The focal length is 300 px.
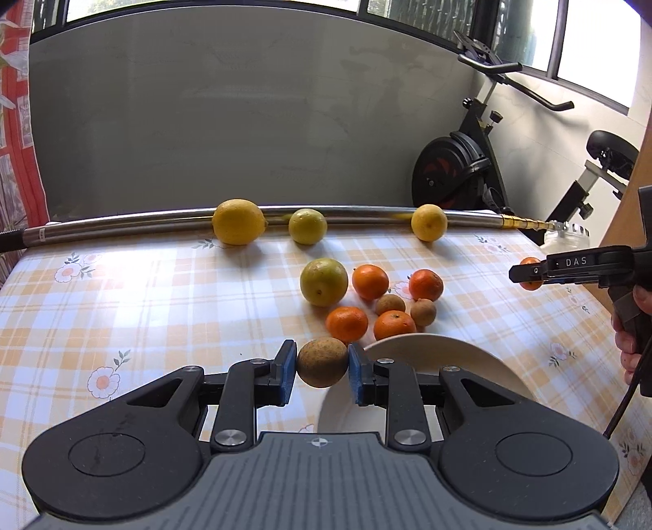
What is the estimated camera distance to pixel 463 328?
30.3 centimetres

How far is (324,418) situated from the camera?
0.181 meters

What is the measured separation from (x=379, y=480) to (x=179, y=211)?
1.281 feet

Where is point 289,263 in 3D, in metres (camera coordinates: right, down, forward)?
(-0.036, -0.014, 0.352)

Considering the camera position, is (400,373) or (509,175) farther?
(509,175)

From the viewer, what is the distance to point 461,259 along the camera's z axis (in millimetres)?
418

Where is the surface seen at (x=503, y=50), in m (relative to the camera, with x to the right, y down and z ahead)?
(1.071, -1.316, 1.168)

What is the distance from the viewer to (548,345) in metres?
0.292

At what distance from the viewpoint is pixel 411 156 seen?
1.485 metres

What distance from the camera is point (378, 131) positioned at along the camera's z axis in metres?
1.357

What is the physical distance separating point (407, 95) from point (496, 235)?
1111mm

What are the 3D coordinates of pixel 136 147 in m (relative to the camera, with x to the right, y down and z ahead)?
(-0.808, -0.560, 1.075)

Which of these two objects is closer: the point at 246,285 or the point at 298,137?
the point at 246,285

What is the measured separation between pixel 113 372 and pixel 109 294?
0.334 feet

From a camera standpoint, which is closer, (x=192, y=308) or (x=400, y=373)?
(x=400, y=373)

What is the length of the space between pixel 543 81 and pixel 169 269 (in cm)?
153.4

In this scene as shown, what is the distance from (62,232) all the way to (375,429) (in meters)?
0.446

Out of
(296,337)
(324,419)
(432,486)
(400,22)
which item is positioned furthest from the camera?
(400,22)

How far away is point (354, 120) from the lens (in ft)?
4.259

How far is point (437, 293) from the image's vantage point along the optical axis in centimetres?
31.4

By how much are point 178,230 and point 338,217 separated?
22.2 centimetres

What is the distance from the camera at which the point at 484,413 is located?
0.064 metres

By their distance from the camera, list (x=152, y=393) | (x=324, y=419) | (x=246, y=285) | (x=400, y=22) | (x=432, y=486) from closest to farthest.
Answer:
(x=432, y=486)
(x=152, y=393)
(x=324, y=419)
(x=246, y=285)
(x=400, y=22)
